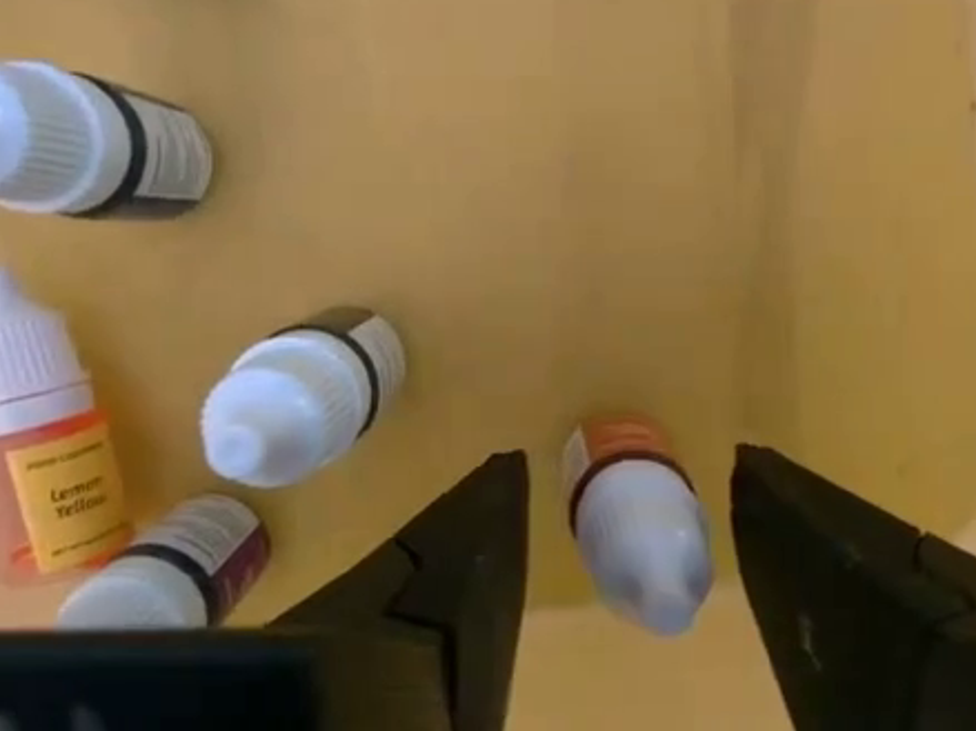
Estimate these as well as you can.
jaw tip to the small orange-banded bottle seen at (41, 456) distance: 9 centimetres
